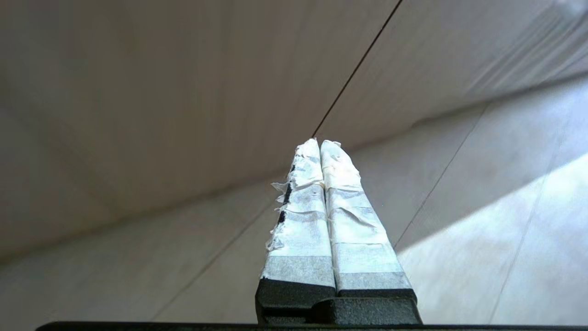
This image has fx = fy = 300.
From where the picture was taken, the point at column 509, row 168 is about 119.2 cm away.
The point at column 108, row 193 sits 51.6 cm from the camera.
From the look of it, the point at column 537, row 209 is 112.4 cm from the camera.
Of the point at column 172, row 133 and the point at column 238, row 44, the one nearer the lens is the point at column 238, row 44.
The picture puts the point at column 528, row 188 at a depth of 117.0 cm.
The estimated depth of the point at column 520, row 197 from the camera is 113.2 cm.
